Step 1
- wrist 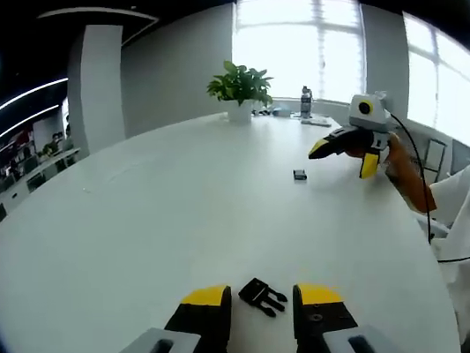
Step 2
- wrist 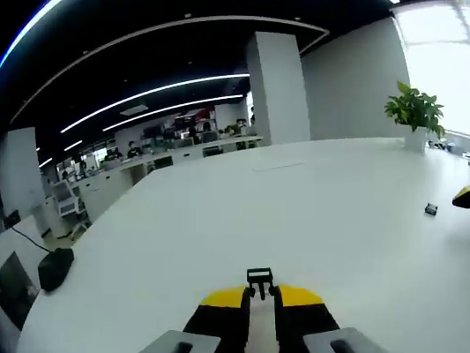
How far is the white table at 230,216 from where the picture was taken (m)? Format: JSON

{"answer_m": 0.263}

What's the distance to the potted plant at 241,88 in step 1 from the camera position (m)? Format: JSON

{"answer_m": 0.953}

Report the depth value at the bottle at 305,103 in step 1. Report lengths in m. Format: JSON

{"answer_m": 1.216}

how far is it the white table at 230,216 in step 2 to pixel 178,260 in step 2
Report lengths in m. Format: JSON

{"answer_m": 0.105}

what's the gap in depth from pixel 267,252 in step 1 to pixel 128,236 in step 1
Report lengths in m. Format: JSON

{"answer_m": 0.029}

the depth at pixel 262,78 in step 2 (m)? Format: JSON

{"answer_m": 2.616}

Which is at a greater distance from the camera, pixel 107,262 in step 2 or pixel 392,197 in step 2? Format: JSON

{"answer": "pixel 392,197 in step 2"}

